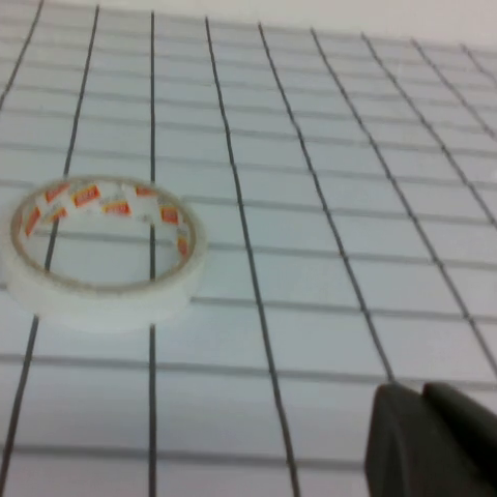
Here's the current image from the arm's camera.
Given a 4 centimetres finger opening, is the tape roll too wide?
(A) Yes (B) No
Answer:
A
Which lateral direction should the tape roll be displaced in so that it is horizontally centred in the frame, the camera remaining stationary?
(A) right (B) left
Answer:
A
